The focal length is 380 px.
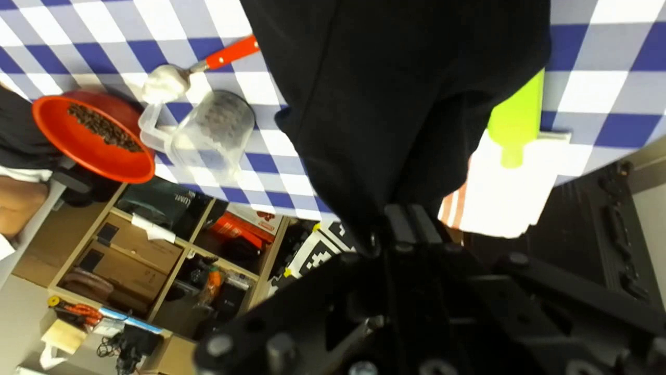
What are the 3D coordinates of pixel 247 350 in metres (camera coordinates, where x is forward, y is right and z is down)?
(0.084, -0.019, 0.036)

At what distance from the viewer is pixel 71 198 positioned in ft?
4.974

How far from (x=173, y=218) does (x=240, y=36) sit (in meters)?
1.309

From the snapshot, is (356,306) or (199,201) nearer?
(356,306)

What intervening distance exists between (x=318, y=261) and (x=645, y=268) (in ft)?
3.531

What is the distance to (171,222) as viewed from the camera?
152.6 centimetres

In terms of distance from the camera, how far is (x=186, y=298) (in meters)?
1.536

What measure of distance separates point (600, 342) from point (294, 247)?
156.1cm

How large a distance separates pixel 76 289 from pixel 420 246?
156.7 centimetres

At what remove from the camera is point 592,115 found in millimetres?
352

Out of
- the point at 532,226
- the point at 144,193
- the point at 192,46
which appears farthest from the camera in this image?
the point at 144,193

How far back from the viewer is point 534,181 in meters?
0.404

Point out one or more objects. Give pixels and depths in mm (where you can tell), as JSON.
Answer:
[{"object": "red bowl", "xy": [99, 136], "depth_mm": 554}, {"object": "green bottle", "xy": [515, 120], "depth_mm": 340}, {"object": "clear cup", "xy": [213, 136]}, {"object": "red-handled spoon", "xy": [229, 53], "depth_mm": 392}, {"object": "white striped towel", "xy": [504, 197], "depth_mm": 432}, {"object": "cloth", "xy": [385, 104]}]

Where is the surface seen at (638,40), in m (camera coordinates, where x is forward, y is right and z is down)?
(0.291, 0.232, -0.112)

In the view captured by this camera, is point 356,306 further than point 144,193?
No

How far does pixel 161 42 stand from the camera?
410mm

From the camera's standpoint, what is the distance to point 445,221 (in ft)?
1.550

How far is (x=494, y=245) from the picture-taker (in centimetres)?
118.0
